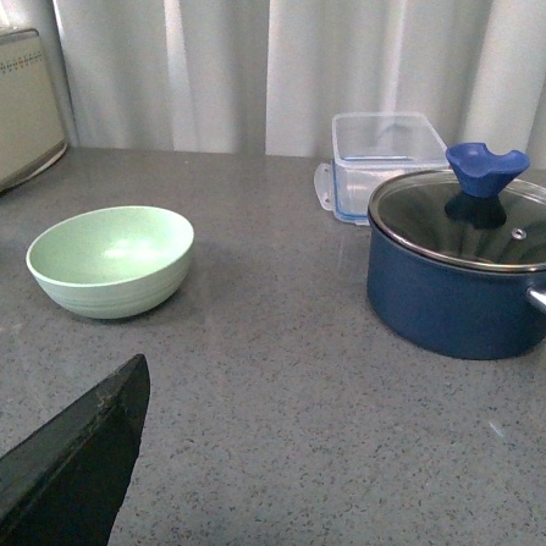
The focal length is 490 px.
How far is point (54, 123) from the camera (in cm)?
72.9
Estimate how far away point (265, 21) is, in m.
0.68
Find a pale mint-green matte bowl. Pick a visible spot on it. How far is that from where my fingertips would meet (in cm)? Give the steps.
Where the fingertips would meet: pixel (339, 368), depth ≈ 10.0 cm
Pale mint-green matte bowl: pixel (109, 262), depth ≈ 46.3 cm
Forward = object depth − fingertip depth = 46.3 − 10.0 = 36.3 cm
Right of the fingertips ≈ -19.1 cm
Down from the fingertips ≈ -1.9 cm
Straight-line distance = √(forward² + right² + down²) = √(36.3² + (-19.1)² + (-1.9)²) = 41.1 cm
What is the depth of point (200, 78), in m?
0.71
